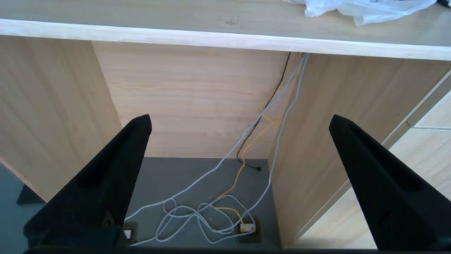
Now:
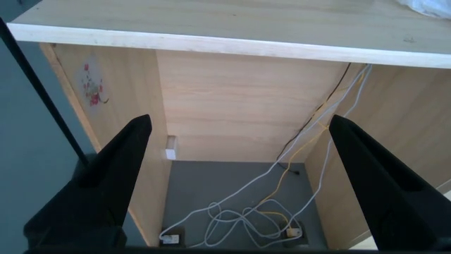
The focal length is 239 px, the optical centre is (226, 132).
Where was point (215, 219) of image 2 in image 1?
[168, 215]
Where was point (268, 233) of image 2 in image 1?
[221, 229]
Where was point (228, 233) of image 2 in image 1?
[181, 227]
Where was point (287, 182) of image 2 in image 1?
[247, 178]
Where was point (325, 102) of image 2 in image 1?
[273, 96]
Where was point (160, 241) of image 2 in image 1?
hidden
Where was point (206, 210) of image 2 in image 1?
[160, 205]
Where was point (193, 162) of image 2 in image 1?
[154, 158]
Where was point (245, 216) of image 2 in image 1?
[199, 212]
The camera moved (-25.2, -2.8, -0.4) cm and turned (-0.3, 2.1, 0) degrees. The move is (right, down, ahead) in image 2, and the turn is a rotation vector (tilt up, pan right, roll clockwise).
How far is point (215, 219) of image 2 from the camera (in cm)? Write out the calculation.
Same point in image 1: (168, 215)
Lens distortion: small
Corrected for the turn = (168, 215) rotated by (0.3, -2.1, 0) degrees = (159, 214)
Disparity in x = 159 - 215 = -56 px
Pixels from centre = 159 - 226 = -67 px
Depth = (focal length * move right - pixels from centre * move ahead) / disparity = (239 * (-25.2) - (-67) * (-0.4)) / (-56) = (-6022.8 - 26.8) / (-56) = -6049.6 / (-56) = 108.0 cm
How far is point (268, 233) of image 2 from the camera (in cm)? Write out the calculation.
Same point in image 1: (221, 229)
Lens distortion: small
Corrected for the turn = (221, 229) rotated by (0.3, -2.1, 0) degrees = (212, 228)
Disparity in x = 212 - 268 = -56 px
Pixels from centre = 212 - 226 = -14 px
Depth = (focal length * move right - pixels from centre * move ahead) / disparity = (239 * (-25.2) - (-14) * (-0.4)) / (-56) = (-6022.8 - 5.6) / (-56) = -6028.4 / (-56) = 107.6 cm
